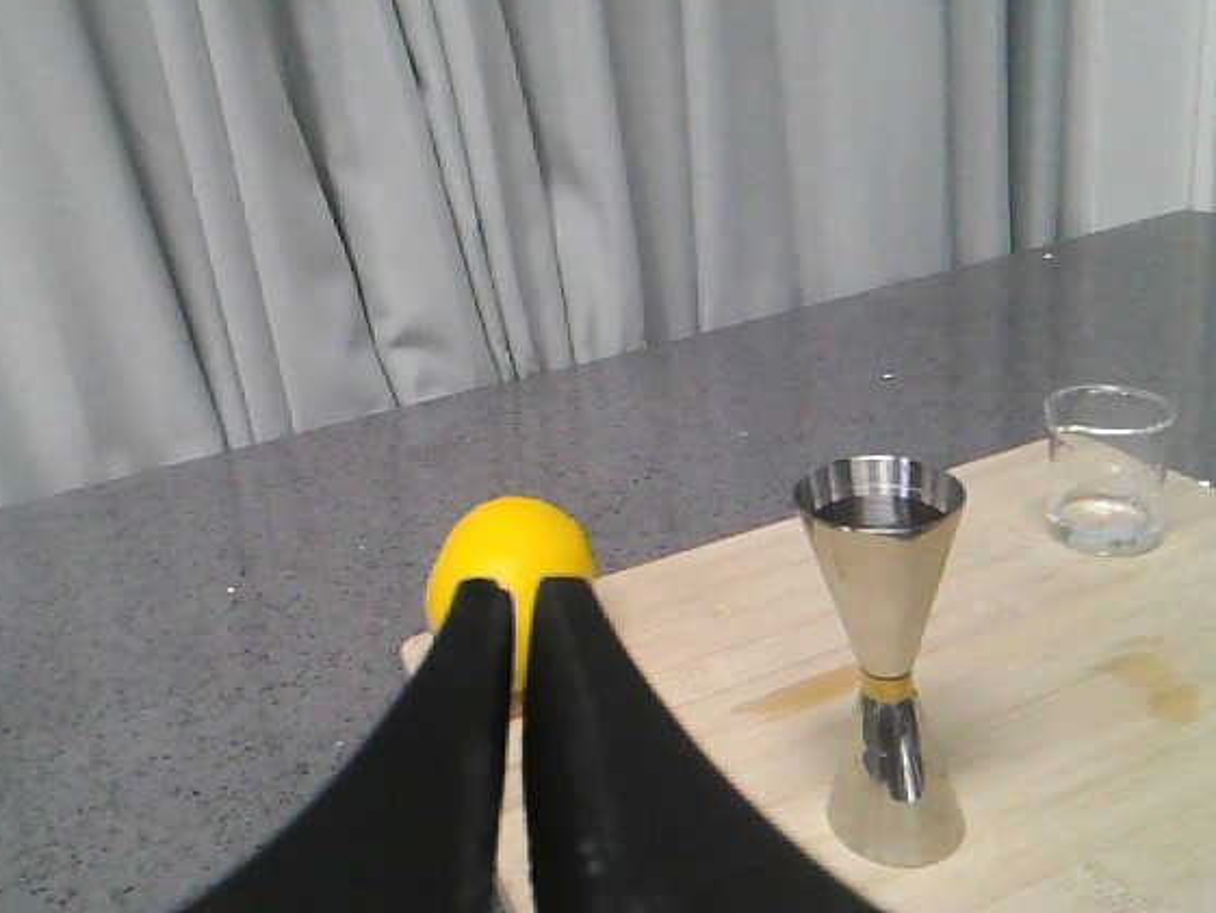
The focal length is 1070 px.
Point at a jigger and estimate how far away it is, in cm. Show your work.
Position in the image: (881, 512)
Opposite edges: (878, 456), (878, 862)
Size in pixels = 862 - 456 = 406 px
Actual size ~ 12.4 cm
Depth = focal length * actual size / size in pixels = 1070 * 12.4 / 406 = 32.7 cm
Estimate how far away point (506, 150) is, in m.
0.762
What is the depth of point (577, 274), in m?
0.820
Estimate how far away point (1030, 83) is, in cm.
92.0
